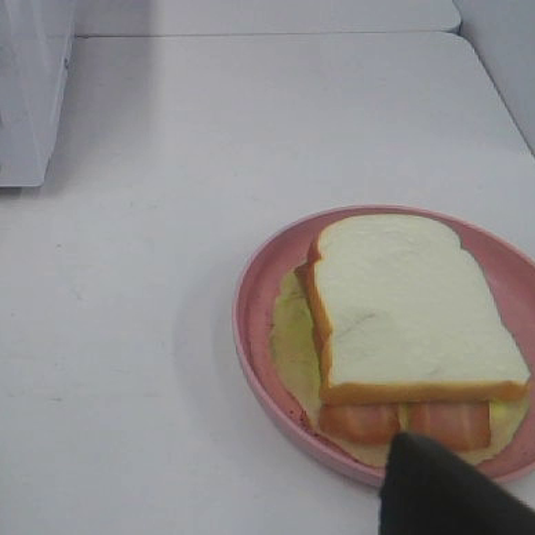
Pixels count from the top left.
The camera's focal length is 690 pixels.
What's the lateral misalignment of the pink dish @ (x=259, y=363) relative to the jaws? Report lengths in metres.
0.050 metres right to line up with the pink dish @ (x=259, y=363).

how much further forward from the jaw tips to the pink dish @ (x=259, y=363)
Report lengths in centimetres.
I'd say 27.4 centimetres.

